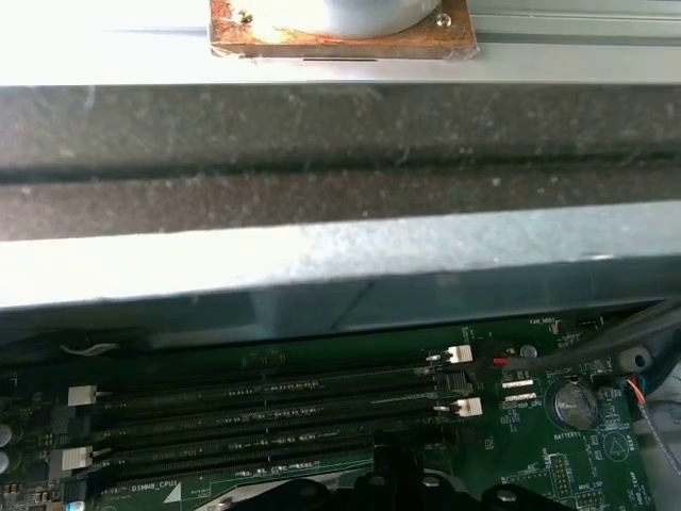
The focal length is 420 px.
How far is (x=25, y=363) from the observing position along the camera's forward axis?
0.520ft

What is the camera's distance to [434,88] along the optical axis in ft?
0.130

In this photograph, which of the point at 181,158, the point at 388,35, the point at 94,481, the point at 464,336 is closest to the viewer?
the point at 181,158

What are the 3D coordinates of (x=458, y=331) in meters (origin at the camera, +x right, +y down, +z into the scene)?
(0.053, 0.031, 0.188)

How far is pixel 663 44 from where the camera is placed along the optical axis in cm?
27.8

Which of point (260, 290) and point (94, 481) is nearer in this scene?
point (260, 290)

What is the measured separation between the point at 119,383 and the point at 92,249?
0.155m

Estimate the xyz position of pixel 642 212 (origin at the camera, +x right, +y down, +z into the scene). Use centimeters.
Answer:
(3.0, -0.5, 4.1)

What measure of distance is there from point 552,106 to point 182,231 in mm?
37

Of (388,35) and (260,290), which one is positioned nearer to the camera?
(260,290)

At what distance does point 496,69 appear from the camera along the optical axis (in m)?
0.257

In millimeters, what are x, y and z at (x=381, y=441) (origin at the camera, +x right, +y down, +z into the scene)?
(16, 71, 165)

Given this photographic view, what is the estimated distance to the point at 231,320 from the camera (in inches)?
5.97

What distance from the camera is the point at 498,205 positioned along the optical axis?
0.039 m

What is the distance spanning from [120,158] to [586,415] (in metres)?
0.207

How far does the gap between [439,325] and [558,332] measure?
57mm

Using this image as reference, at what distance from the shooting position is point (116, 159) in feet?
0.111

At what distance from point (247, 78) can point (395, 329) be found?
159 millimetres

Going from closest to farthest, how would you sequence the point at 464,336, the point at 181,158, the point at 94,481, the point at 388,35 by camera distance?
the point at 181,158 < the point at 94,481 < the point at 464,336 < the point at 388,35

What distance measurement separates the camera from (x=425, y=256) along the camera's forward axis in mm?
37

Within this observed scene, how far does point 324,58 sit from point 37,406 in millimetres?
220

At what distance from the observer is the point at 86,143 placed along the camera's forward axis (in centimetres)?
3.4

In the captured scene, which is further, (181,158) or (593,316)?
(593,316)
